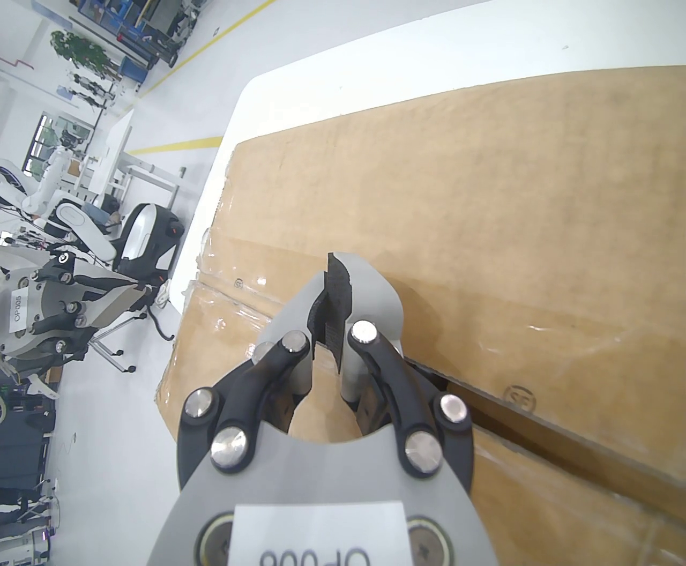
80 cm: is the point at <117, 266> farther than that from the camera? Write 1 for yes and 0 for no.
1
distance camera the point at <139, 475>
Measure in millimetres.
1752 mm, roughly.
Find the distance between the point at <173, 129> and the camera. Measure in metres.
Somewhere near 2.898 m.
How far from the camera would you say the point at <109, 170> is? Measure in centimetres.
I'd estimate 153.8 cm.
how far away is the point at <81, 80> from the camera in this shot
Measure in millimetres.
It's about 5139 mm away.
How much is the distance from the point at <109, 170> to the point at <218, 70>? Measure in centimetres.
Around 173.7 cm, point to point.
